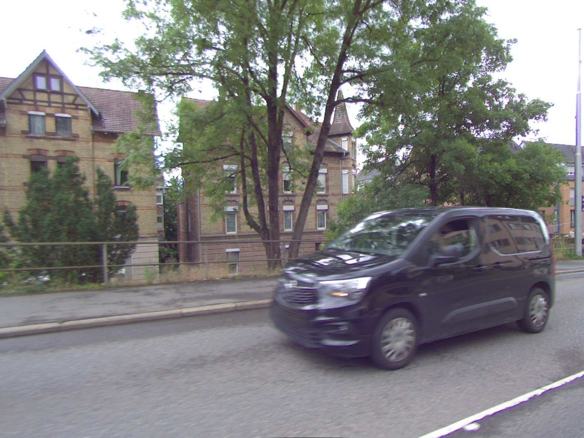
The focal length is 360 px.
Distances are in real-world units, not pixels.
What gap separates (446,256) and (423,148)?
13139 millimetres

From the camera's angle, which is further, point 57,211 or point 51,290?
point 57,211

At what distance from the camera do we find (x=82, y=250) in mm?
7615

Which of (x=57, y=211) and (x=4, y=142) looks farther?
(x=4, y=142)

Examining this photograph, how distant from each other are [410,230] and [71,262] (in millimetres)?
7317

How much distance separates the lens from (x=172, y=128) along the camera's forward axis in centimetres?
1006

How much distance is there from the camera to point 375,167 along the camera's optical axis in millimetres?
19495

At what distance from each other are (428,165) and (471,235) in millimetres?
14547

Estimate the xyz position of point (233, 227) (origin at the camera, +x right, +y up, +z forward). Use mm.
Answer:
(-4715, -710, 29608)

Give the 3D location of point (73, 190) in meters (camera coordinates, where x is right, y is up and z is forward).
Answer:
(-4.75, 0.59, 8.13)

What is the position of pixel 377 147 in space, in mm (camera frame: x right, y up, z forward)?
(4372, 3483, 18002)

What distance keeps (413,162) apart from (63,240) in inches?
659

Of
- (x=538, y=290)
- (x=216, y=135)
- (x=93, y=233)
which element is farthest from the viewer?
(x=216, y=135)

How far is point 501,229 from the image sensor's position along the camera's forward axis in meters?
4.73

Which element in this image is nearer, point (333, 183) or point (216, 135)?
point (216, 135)

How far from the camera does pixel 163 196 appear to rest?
49.7 m

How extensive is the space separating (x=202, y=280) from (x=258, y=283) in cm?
124

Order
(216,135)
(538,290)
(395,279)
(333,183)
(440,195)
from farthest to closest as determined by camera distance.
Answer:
(333,183) → (440,195) → (216,135) → (538,290) → (395,279)

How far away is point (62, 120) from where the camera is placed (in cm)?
2860

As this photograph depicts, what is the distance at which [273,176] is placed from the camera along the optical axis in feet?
38.9

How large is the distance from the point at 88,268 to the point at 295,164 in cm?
1011

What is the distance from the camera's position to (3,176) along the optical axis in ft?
77.6

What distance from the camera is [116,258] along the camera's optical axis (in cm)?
896
